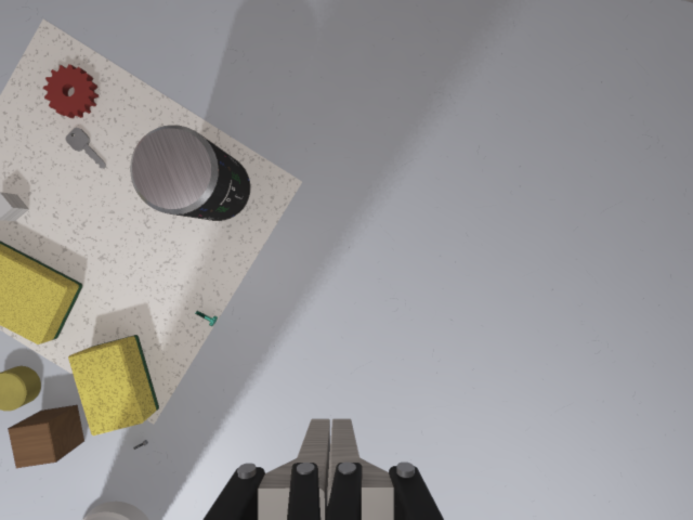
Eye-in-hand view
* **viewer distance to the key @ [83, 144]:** 41.8 centimeters
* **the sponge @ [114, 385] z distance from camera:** 39.7 centimeters
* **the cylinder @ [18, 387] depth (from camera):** 41.3 centimeters
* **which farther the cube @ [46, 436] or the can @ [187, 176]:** The cube
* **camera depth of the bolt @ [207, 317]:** 42.0 centimeters
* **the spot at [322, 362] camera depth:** 43.0 centimeters
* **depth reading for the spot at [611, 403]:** 42.7 centimeters
